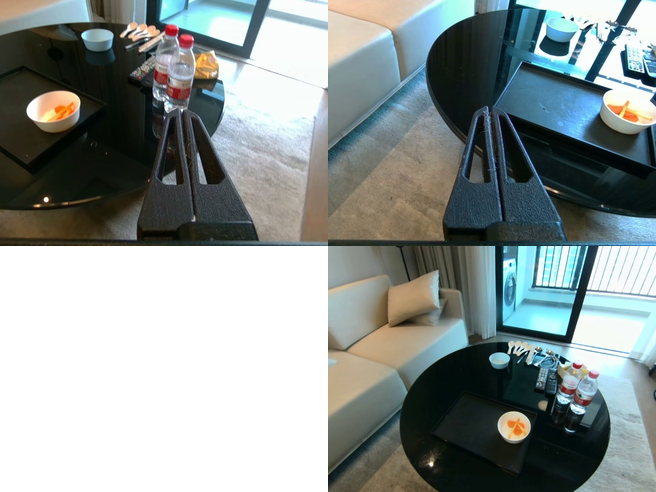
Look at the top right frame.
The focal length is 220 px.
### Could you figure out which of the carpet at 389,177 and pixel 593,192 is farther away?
carpet at 389,177

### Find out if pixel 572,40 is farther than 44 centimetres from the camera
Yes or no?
Yes.

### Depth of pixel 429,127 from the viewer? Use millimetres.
1050

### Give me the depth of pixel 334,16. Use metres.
0.851

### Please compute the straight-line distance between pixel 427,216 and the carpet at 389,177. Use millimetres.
228

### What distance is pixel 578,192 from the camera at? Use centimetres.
42.7

